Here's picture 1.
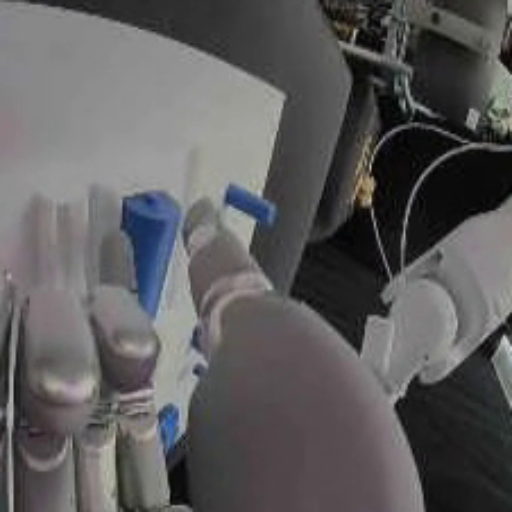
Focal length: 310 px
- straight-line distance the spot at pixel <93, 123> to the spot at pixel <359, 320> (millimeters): 2020
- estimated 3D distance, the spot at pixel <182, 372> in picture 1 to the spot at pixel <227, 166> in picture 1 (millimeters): 179
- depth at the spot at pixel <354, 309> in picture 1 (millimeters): 2068
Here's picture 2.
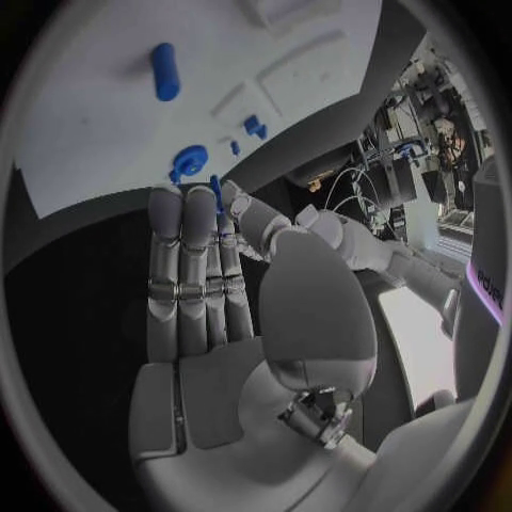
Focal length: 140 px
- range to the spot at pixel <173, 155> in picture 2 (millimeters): 176
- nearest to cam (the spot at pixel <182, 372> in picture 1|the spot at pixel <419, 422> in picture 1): spot at pixel <182, 372> in picture 1
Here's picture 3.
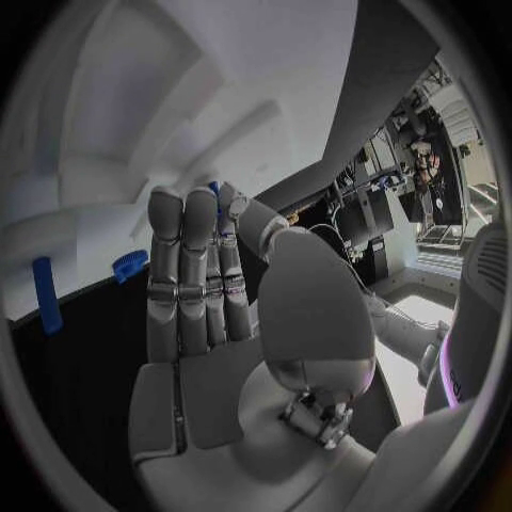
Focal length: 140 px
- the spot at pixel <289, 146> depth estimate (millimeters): 123
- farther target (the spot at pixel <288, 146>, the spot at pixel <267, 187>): spot at pixel <267, 187>
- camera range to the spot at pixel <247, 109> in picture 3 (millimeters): 64
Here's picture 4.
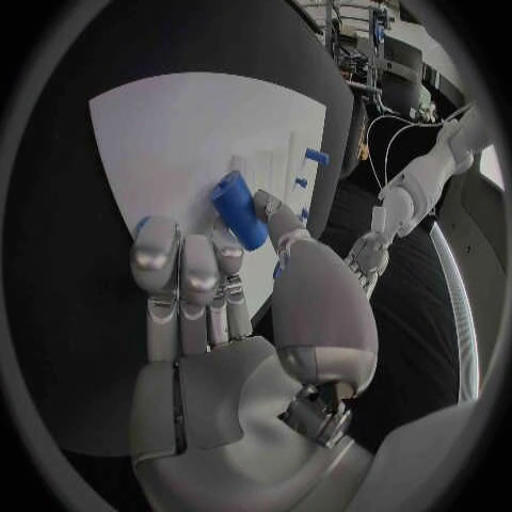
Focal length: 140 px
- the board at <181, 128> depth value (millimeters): 85
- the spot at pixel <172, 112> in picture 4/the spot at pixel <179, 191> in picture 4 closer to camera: spot at pixel <172, 112> in picture 4
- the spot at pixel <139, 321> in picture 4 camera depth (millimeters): 120
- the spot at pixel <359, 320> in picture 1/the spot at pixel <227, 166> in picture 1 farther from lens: spot at pixel <359, 320> in picture 1
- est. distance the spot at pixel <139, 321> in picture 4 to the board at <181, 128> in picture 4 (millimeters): 154
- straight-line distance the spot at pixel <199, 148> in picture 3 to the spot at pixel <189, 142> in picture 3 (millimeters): 9
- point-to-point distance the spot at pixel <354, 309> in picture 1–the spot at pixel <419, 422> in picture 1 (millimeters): 779
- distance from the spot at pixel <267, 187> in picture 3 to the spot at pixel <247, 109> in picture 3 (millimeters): 165
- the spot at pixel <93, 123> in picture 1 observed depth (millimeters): 125
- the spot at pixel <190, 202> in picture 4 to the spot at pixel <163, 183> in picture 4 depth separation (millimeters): 25
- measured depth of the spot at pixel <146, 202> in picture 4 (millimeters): 89
